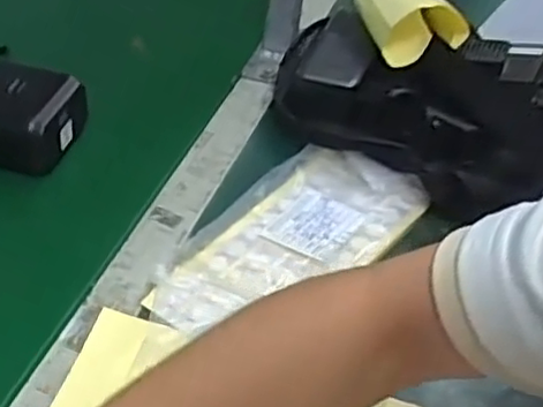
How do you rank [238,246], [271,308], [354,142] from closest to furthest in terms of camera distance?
[271,308]
[238,246]
[354,142]

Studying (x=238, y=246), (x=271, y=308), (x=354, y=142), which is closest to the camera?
(x=271, y=308)

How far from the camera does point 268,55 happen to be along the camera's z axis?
750 mm

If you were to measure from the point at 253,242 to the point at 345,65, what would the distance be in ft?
0.617

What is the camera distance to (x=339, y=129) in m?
0.616

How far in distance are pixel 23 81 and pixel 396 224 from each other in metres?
0.313

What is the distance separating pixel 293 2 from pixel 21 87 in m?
0.275

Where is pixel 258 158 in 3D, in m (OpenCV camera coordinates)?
(-0.013, -0.037, 0.637)

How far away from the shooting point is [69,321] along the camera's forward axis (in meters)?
0.477

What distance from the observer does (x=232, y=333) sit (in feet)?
1.056

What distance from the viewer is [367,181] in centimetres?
59.8

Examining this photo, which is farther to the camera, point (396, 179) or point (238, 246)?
point (396, 179)

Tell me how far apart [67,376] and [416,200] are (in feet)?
0.972

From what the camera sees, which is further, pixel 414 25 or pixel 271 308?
pixel 414 25

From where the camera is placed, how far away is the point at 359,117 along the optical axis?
60.8 centimetres

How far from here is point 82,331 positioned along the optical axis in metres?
0.475

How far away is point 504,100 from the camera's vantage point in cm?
62.2

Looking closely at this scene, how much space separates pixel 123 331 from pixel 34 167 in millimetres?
193

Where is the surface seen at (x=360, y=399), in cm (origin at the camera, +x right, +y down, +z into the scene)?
(4.0, 9.1, 35.1)

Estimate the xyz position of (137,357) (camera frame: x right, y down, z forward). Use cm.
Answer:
(-8.5, 9.8, 46.4)

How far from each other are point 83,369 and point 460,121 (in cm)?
34.9

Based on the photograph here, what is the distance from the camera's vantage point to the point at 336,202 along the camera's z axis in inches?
22.66
